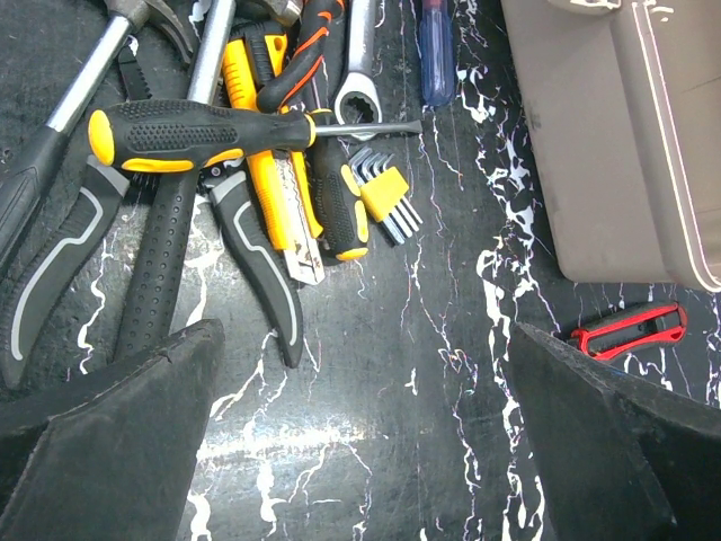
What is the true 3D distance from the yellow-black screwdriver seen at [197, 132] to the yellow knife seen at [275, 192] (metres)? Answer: 0.059 metres.
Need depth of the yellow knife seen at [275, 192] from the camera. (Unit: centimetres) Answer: 25.3 centimetres.
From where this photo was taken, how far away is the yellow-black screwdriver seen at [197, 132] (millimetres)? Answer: 202 millimetres.
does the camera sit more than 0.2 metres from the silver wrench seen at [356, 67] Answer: Yes.
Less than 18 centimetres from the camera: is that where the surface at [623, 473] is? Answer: Yes.
